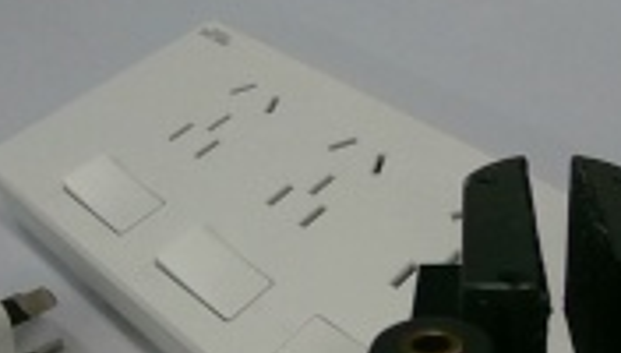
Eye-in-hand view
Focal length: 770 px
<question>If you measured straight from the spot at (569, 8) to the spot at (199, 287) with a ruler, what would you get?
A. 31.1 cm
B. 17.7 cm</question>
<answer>B</answer>
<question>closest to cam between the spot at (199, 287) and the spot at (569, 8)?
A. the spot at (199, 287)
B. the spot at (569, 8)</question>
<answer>A</answer>
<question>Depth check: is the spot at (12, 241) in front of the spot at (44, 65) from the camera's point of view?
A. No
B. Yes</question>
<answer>B</answer>
